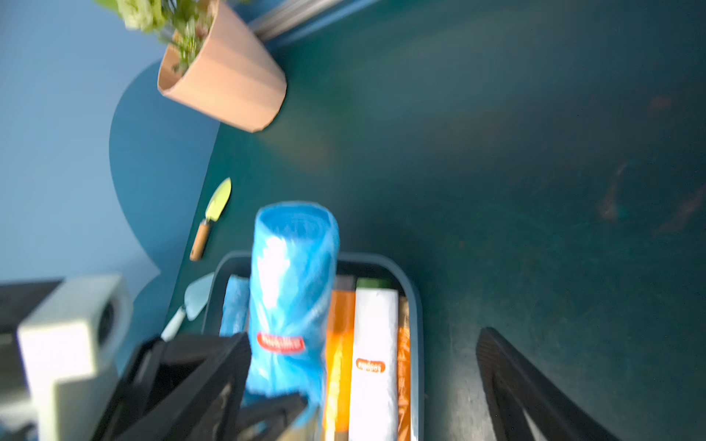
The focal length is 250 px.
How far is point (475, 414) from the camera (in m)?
0.251
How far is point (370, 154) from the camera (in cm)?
40.4
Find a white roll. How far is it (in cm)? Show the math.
Position in the image: (373, 375)
Edges: (353, 364), (396, 366)
Apparent size = sqrt((396 - 353)^2 + (366 - 364)^2) = 43 px
Actual size ≈ 4.1 cm
Distance = focal length * actual size / apparent size = 250 * 4.1 / 43 = 23.8 cm
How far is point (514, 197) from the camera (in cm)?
28.1
